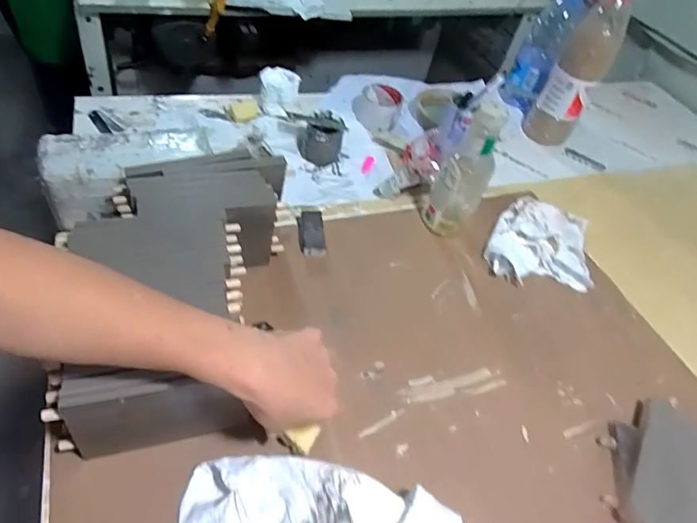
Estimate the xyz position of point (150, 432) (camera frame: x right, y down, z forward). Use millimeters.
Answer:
(-186, 160, 457)

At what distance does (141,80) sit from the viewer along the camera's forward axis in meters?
1.472

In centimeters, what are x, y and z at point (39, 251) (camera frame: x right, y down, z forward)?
(-20.8, -0.7, 31.6)

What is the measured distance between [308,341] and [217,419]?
0.140 meters

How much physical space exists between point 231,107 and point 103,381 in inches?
23.79

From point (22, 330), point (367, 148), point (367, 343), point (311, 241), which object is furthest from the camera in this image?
point (367, 148)

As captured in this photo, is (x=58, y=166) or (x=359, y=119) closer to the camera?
(x=58, y=166)

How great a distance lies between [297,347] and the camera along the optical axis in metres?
0.407

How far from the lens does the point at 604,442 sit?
1.874 ft

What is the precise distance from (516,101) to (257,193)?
75.3cm

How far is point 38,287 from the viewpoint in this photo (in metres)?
0.304

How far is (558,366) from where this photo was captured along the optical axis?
63.8 centimetres

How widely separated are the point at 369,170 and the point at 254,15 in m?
0.609

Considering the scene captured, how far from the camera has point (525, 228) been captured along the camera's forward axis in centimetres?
75.9

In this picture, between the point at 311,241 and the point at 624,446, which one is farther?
the point at 311,241

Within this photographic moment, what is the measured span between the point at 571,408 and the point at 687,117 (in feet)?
3.281

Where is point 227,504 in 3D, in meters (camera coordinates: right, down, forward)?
(-0.106, 0.210, 0.431)

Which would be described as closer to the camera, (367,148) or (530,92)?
(367,148)

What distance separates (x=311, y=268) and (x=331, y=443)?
0.231 metres

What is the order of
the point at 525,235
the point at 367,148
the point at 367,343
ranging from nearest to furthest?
the point at 367,343
the point at 525,235
the point at 367,148

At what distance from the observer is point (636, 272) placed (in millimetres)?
864

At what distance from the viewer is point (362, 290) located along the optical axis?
2.138 ft

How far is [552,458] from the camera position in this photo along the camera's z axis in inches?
21.83
